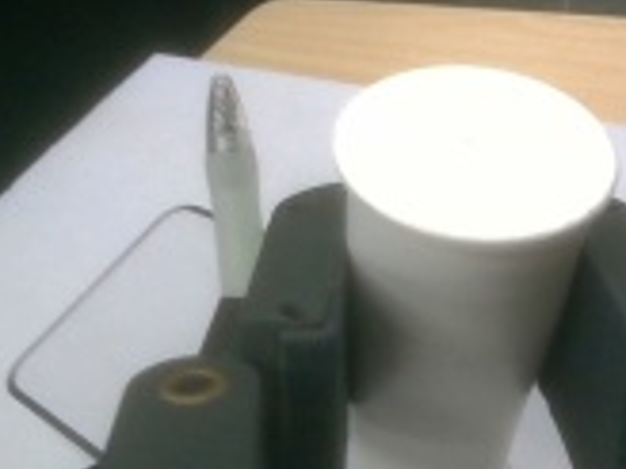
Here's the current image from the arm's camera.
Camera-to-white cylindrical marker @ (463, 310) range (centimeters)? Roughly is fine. Approximately 8 centimetres
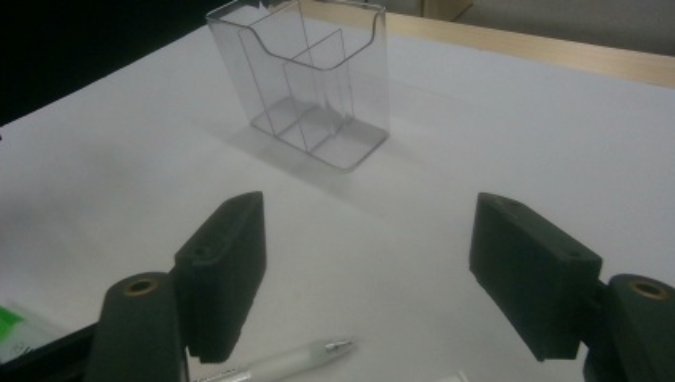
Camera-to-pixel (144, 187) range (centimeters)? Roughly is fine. Approximately 29 centimetres
